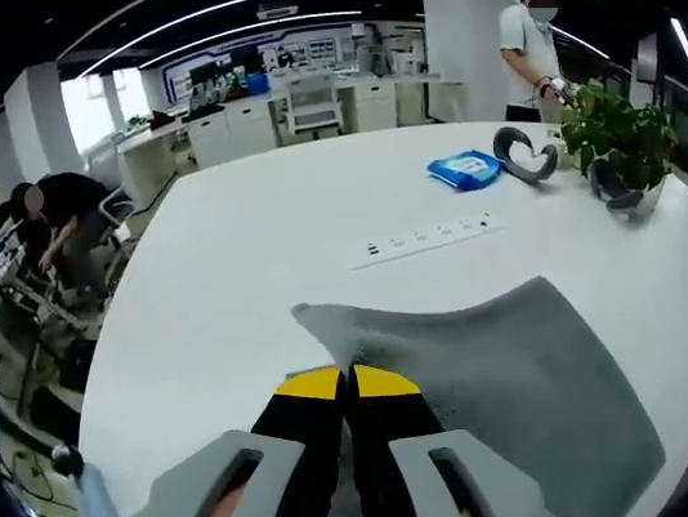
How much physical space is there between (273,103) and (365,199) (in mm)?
2289

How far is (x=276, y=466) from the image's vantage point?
4.8 cm

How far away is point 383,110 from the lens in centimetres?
233.2

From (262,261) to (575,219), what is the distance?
1.951 ft

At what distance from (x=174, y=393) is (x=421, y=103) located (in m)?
4.108

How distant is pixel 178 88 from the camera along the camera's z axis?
14.503 feet

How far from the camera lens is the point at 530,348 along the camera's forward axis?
24.1 cm

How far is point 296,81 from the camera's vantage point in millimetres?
2124

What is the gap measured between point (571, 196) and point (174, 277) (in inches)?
33.16

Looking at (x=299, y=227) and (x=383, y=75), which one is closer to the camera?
(x=299, y=227)

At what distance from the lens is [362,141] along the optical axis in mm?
788

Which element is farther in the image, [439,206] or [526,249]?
[439,206]

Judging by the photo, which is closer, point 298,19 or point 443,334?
point 443,334

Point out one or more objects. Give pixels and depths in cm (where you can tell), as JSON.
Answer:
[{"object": "blue packet", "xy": [465, 169], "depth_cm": 52.7}, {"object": "grey towel", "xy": [522, 374], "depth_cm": 22.1}, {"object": "leafy potted plant", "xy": [619, 142]}, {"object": "white tabletop", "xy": [253, 277], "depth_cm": 38.9}, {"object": "recessed socket strip", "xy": [425, 239], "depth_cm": 41.0}]

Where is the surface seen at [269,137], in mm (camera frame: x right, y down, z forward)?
(-700, -1110, 2295)

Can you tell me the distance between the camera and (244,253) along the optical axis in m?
0.435

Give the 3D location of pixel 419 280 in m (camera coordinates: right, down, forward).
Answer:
(0.098, 0.029, 0.348)

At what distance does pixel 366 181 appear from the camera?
57.5cm
